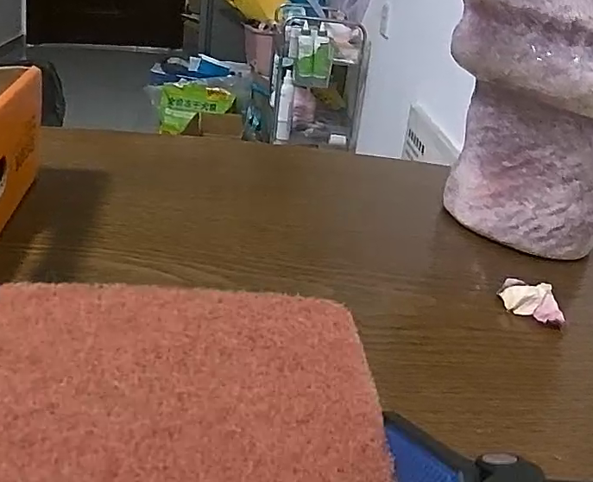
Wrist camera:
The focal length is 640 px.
Looking at this photo, would you say the point at (318,130) is nearer to the camera than the point at (143,66)?
(1) Yes
(2) No
(1) Yes
what depth is the point at (409,161) at
(1) 75 centimetres
(2) 50 centimetres
(2) 50 centimetres
From this vantage point, how far off is the point at (485,340)?
(1) 17 centimetres
(2) 29 centimetres
(2) 29 centimetres
